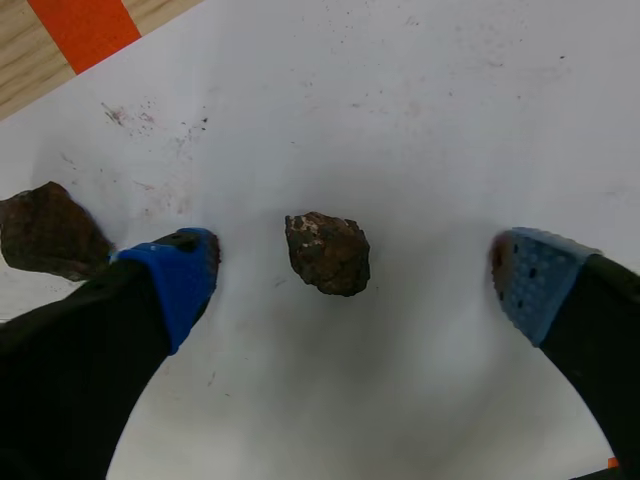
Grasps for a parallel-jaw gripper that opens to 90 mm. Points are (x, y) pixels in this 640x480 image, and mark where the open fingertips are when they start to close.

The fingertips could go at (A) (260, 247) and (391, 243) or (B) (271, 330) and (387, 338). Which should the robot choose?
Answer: A

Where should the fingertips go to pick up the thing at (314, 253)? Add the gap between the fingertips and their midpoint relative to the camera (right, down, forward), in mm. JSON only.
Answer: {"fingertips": [[322, 304], [330, 173]], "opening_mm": 41, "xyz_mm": [1, -1, 112]}

